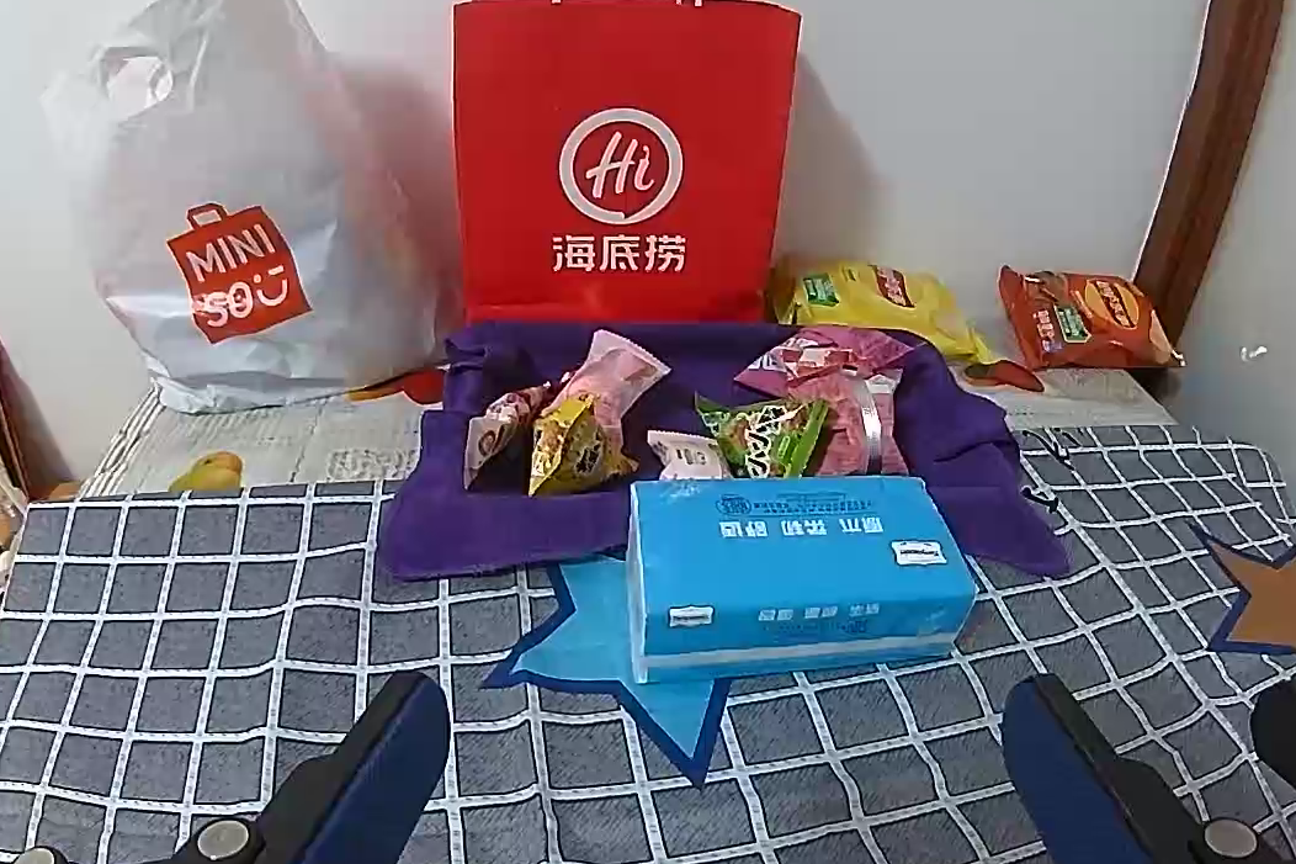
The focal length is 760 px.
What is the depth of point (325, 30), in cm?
45.0
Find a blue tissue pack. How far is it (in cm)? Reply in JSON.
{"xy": [749, 577], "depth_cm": 32.8}
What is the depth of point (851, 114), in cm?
58.8
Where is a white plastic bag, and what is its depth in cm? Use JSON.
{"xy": [243, 216], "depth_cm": 39.3}
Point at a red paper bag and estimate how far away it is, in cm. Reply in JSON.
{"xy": [619, 132], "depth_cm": 46.9}
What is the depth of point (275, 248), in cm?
41.9
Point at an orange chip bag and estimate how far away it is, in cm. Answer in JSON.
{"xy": [1071, 322], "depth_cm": 65.4}
